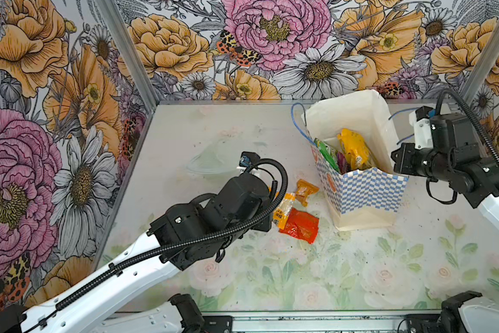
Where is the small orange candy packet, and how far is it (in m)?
(304, 189), 0.975 m
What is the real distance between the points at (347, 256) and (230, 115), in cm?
65.2
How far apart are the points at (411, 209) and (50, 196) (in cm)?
93.1
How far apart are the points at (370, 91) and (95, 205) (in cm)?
81.8
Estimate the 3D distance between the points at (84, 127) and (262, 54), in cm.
56.6
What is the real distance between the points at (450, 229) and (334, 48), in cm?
65.8
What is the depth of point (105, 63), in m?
0.960
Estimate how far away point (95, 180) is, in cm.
91.3
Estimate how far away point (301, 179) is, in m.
1.024
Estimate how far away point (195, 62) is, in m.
1.128
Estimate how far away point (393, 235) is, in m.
0.910
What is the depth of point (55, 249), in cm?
75.9
